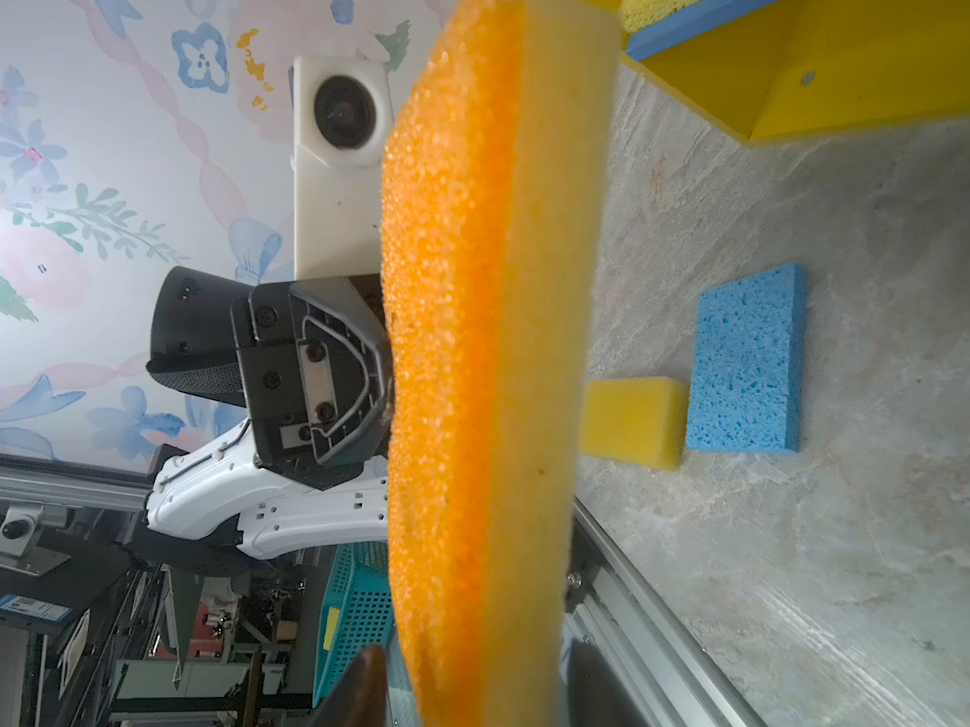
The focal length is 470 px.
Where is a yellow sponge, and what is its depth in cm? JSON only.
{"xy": [634, 420], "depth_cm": 40.5}
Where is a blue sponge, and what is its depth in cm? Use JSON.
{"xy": [750, 312], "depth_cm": 33.6}
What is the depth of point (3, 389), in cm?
59.6
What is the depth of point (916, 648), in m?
0.233
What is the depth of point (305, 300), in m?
0.161
